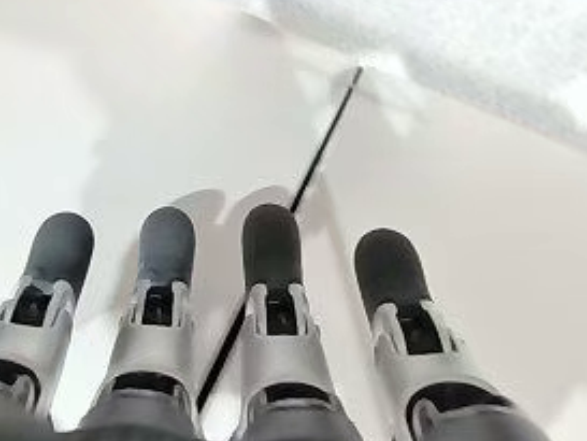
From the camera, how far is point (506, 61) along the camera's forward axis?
54.2cm

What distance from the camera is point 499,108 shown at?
1.819 feet

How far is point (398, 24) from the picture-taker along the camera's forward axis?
542 millimetres

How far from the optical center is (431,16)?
538 mm
